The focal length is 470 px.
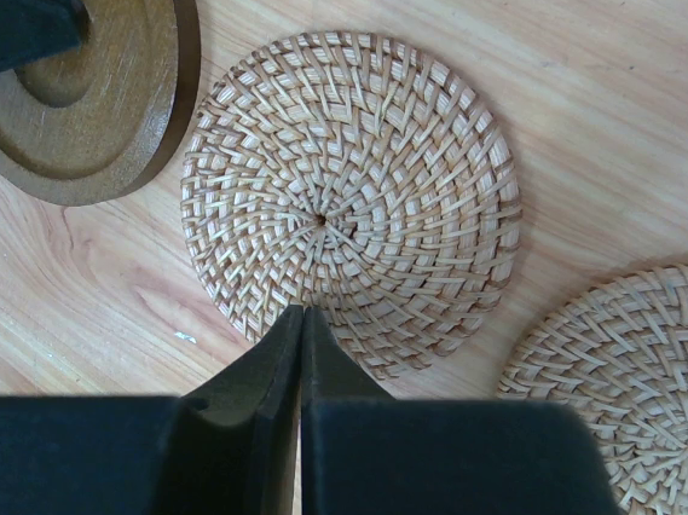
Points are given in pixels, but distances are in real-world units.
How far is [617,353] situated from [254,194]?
0.111 metres

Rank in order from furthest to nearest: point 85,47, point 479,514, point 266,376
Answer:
point 85,47, point 266,376, point 479,514

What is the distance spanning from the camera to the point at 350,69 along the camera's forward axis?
127mm

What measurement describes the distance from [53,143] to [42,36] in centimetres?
3.7

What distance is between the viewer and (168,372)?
0.187 metres

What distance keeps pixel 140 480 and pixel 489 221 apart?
0.368 feet

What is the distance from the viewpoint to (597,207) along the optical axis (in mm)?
122

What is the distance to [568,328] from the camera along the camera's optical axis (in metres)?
0.127

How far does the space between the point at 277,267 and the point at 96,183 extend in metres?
0.072

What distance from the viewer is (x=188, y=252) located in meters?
0.167

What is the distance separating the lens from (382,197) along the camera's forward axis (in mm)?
131

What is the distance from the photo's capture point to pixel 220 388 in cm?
8.2

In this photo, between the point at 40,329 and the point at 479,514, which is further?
the point at 40,329

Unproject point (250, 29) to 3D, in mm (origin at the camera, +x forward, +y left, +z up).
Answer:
(137, 27, 67)

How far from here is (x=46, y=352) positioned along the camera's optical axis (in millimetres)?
209

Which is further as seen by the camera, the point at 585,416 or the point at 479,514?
the point at 585,416

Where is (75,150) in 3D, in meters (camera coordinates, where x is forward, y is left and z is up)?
(0.160, 0.094, 0.038)

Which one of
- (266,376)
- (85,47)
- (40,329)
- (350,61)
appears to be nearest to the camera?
(266,376)

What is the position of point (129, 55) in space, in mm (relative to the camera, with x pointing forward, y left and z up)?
(143, 67, 63)

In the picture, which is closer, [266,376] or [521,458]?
[521,458]

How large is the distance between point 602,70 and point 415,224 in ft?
0.189

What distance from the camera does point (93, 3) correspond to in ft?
0.467
